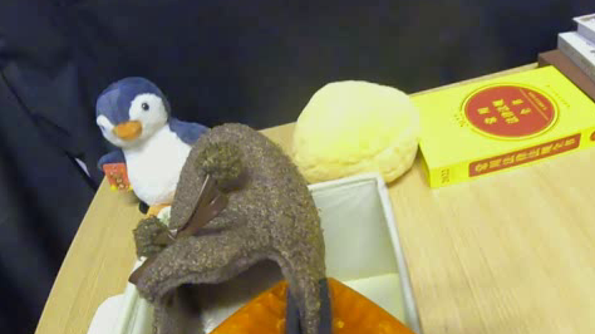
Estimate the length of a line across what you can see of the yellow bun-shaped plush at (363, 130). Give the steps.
Physical span ≈ 14.9 cm
Endpoints: (294, 132), (418, 130)
Apparent span = √((418 - 294)² + (132 - 130)²) = 124 px
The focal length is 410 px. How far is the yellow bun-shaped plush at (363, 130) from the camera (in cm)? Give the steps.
Distance = focal length · physical span / apparent span = 410 · 14.9 / 124 = 49.3 cm
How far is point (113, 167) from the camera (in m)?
0.56
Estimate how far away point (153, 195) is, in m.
0.52
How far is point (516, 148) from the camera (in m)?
0.46
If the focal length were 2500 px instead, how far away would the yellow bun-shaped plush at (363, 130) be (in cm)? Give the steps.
Distance = focal length · physical span / apparent span = 2500 · 14.9 / 124 = 300.4 cm
